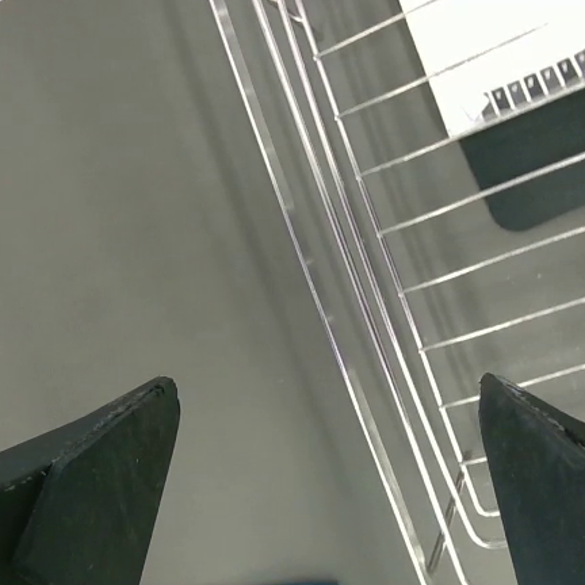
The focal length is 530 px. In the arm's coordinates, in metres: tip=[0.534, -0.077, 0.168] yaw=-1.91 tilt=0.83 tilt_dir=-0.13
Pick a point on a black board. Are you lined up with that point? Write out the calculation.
Black board: at (558, 153)
Spot straight below the gripper: (385, 339)
Gap right in the image ≈ 0.084 m
Gap up in the image ≈ 0.091 m
Image right, in the arm's axes = (cos(yaw), sin(yaw)) = (cos(-1.91), sin(-1.91)) = (-0.333, -0.943)
Image up, in the arm's axes = (-sin(yaw), cos(yaw)) = (0.943, -0.333)
Move = gap right × image right + gap up × image up = 0.084 × (-0.333, -0.943) + 0.091 × (0.943, -0.333) = (0.058, -0.110) m
Goal = tip + move = (0.534, -0.077) + (0.058, -0.110) = (0.592, -0.187) m
Length of the move = √(0.058² + (-0.110)²) = 0.124 m
Lined up (within 0.02 m)? 0.124 ≥ 0.02, so no
